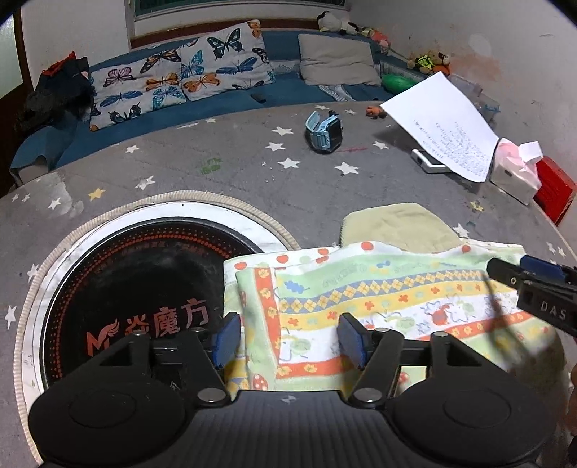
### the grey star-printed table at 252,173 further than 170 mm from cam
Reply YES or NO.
YES.

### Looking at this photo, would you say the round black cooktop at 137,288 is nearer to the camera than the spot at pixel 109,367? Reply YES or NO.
NO.

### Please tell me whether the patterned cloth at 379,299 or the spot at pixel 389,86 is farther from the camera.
The spot at pixel 389,86.

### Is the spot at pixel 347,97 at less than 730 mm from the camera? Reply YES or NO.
NO.

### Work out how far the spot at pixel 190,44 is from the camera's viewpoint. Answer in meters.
1.184 m.

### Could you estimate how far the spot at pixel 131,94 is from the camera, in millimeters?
1149 mm.

